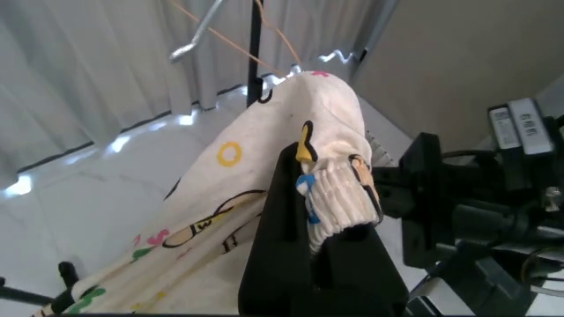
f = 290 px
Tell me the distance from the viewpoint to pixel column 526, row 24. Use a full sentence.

From the viewpoint of this photo, pixel column 526, row 24 is 42.9in away.

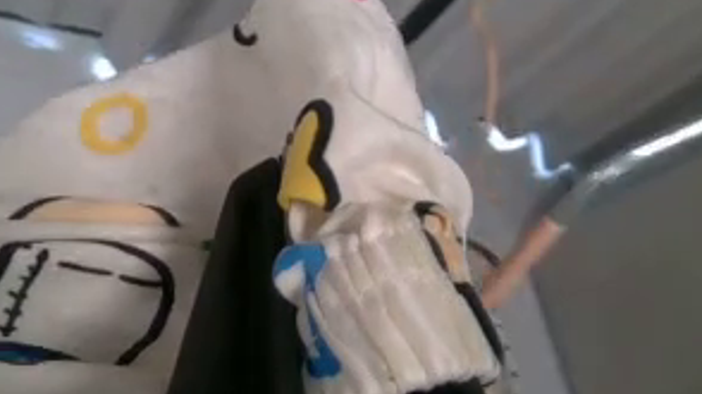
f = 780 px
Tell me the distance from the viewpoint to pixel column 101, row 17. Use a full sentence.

From the viewpoint of this photo, pixel column 101, row 17 is 56.8in away.

